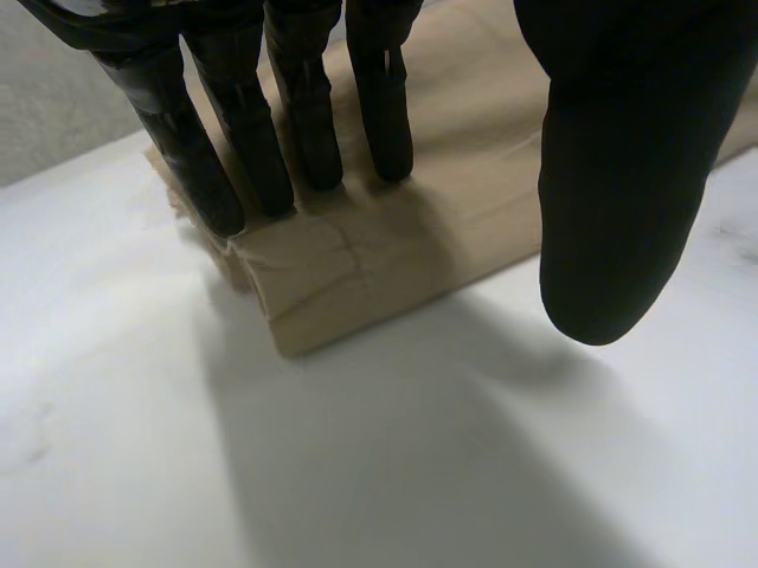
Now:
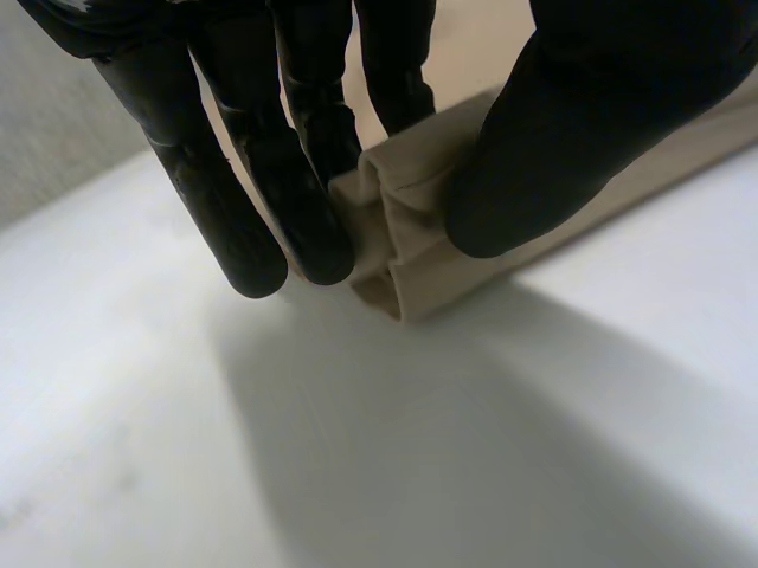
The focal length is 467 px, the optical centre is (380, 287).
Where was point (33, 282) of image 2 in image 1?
[13, 248]
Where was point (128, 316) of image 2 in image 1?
[84, 298]
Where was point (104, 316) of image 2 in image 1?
[64, 294]
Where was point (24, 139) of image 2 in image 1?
[30, 102]
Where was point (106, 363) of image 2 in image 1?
[53, 341]
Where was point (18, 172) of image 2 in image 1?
[21, 133]
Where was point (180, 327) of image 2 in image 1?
[126, 315]
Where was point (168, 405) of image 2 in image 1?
[97, 388]
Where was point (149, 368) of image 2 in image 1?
[89, 351]
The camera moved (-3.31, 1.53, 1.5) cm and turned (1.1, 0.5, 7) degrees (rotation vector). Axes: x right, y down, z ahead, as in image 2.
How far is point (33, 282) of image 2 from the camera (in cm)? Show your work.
In image 1: (13, 248)
Lens distortion: small
With the camera's turn undone = (13, 248) rotated by (-1.1, -0.5, -7) degrees = (5, 302)
Shift in x = 5 - 33 = -28 px
Pixels from centre = 5 - 380 = -375 px
Depth = (focal length * move right - pixels from centre * move ahead) / shift = (467 * (-3.31) - (-375) * 1.5) / (-28) = (-1545.77 - (-562.5)) / (-28) = -983.27 / (-28) = 35.1 cm
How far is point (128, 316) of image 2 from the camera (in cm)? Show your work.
In image 1: (84, 298)
Lens distortion: small
With the camera's turn undone = (84, 298) rotated by (-1.1, -0.5, -7) degrees = (82, 344)
Shift in x = 82 - 128 = -46 px
Pixels from centre = 82 - 380 = -298 px
Depth = (focal length * move right - pixels from centre * move ahead) / shift = (467 * (-3.31) - (-298) * 1.5) / (-46) = (-1545.77 - (-447)) / (-46) = -1098.77 / (-46) = 23.9 cm
